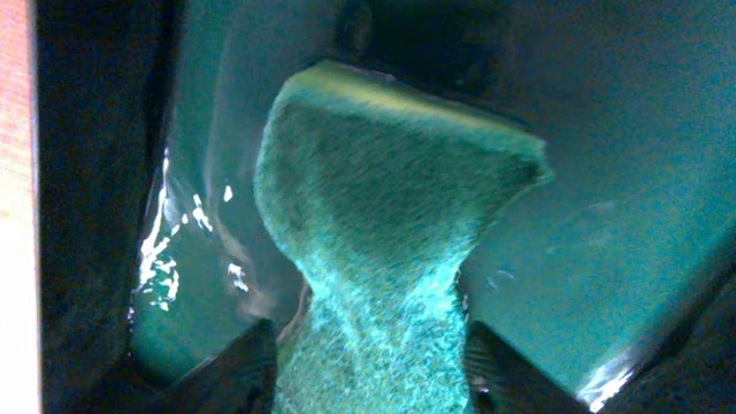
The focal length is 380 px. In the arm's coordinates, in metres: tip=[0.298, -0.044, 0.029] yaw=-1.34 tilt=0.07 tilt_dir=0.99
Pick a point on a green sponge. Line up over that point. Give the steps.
Green sponge: pixel (395, 168)
Where the gripper would land: (368, 327)
Offset right in the picture: about 0.005 m
Offset up in the picture: about 0.045 m
Picture right, in the arm's axes = (cos(yaw), sin(yaw)) = (cos(-1.34), sin(-1.34)) = (0.229, -0.973)
Picture up, in the arm's axes = (-sin(yaw), cos(yaw)) = (0.973, 0.229)
Move = offset right * picture right + offset up * picture up = 0.005 * (0.229, -0.973) + 0.045 * (0.973, 0.229) = (0.045, 0.005) m
Target = tip + move = (0.298, -0.044) + (0.045, 0.005) = (0.343, -0.039) m
Length of the move = sqrt(0.045^2 + 0.005^2) = 0.045 m
Lined up to begin with (within 0.02 m)? 0.045 >= 0.02, so no
